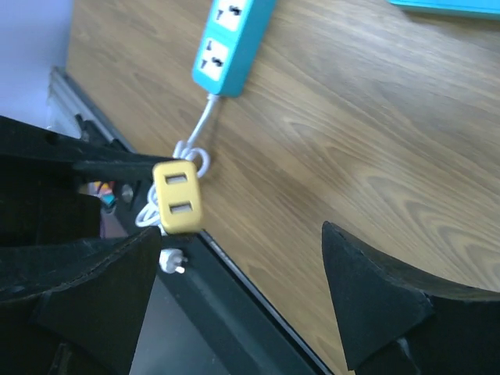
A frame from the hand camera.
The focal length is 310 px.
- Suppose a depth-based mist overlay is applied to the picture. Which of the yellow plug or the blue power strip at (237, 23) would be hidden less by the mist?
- The yellow plug
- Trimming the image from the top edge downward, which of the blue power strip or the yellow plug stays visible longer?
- The yellow plug
